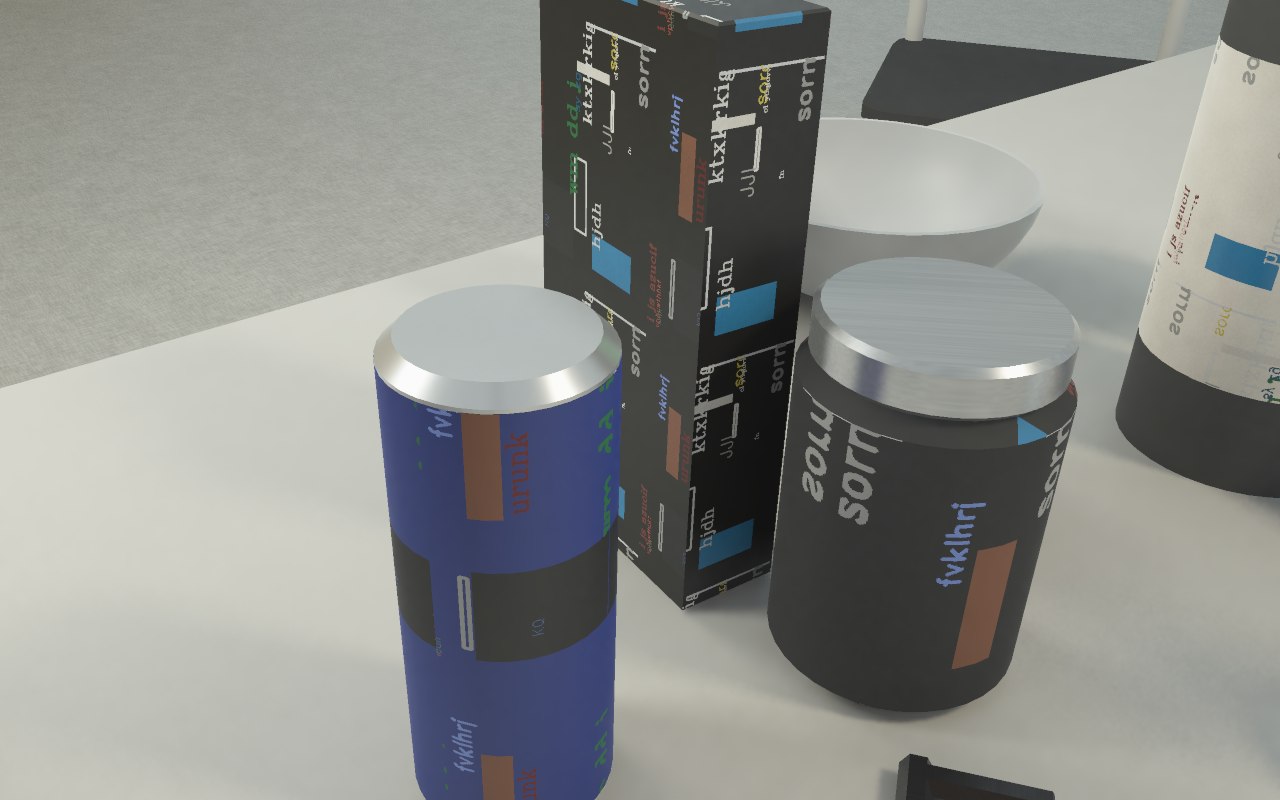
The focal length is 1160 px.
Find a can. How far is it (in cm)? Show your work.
Location: (504, 537)
Edge pixels: (392, 542), (617, 542)
Size in the image = 617 - 392 = 225 px
Physical size ≈ 5.0 cm
Depth = focal length × physical size / size in the image = 1160 × 5.0 / 225 = 25.8 cm
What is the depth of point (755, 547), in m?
0.380
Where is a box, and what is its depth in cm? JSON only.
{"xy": [687, 253], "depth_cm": 31.6}
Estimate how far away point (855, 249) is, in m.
0.508
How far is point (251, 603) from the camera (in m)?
0.371
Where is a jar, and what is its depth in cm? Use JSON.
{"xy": [918, 478], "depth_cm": 29.1}
